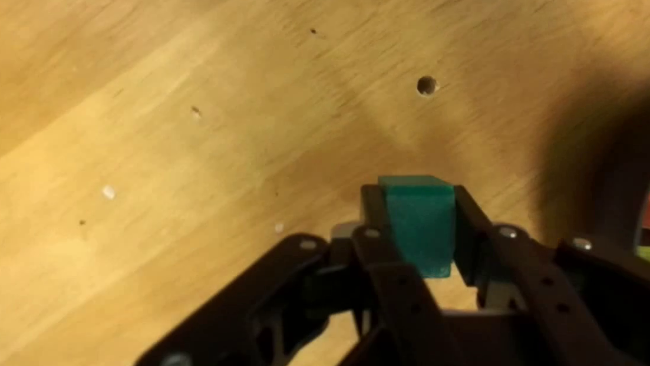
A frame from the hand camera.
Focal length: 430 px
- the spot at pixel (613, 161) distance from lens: 0.197 m
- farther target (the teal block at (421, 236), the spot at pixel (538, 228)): the spot at pixel (538, 228)
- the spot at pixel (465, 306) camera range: 0.242 m
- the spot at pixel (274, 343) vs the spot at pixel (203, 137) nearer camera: the spot at pixel (274, 343)
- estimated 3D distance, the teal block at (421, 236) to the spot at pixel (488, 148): 0.092 m
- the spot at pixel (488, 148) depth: 0.223 m
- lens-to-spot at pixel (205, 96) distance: 0.205 m
